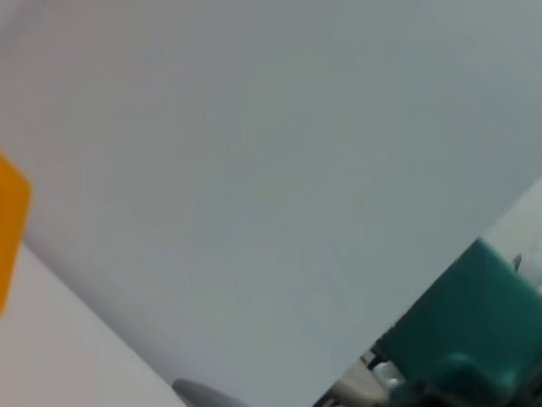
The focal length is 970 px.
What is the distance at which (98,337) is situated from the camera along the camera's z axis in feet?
2.605

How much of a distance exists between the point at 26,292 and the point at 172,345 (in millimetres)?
143

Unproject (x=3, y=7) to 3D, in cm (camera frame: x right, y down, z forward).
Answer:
(-21.0, -15.5, 79.6)

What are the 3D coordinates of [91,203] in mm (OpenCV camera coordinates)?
(-152, 0, 843)

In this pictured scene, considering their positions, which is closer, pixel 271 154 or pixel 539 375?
pixel 271 154

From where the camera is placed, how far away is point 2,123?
0.848m

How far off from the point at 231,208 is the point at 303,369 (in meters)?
0.152

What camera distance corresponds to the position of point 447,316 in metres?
1.823

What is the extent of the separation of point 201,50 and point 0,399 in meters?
0.350

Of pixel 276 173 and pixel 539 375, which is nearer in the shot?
pixel 276 173

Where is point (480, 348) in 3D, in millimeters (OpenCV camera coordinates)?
(383, 266, 1752)

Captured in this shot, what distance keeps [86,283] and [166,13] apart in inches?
9.40

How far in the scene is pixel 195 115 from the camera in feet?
2.709

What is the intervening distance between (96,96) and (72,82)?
23 millimetres

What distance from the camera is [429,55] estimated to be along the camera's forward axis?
799 millimetres

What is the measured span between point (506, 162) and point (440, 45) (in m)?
0.111

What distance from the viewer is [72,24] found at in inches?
32.79

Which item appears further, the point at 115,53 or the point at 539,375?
the point at 539,375

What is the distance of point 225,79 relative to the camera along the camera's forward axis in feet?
2.691

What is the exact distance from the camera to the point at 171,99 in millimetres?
827

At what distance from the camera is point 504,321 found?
1.758m
